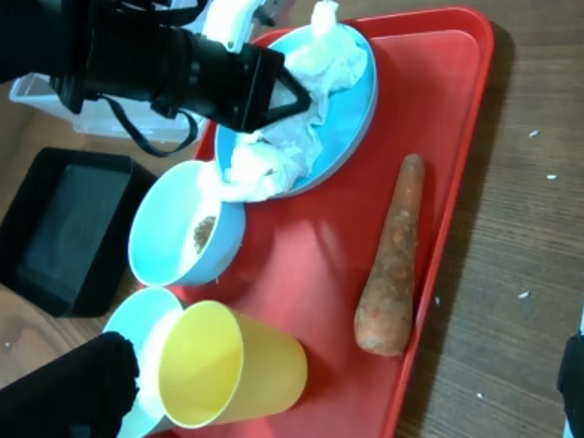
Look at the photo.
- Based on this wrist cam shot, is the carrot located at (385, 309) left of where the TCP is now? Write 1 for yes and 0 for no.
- 0
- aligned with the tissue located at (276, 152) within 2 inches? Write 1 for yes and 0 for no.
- 0
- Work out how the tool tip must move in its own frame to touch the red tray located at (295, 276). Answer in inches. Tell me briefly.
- You'd move 1.6 inches left, 6.4 inches down and 9.9 inches forward.
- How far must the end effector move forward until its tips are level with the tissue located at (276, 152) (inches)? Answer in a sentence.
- Counting only the direction the gripper points, the tissue located at (276, 152) is ahead of the jaw tips by 11.5 inches.
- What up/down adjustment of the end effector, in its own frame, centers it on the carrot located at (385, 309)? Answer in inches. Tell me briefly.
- Move 5.0 inches down.
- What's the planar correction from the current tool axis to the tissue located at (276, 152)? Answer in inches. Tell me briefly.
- Move the gripper 2.3 inches left and 2.7 inches down.
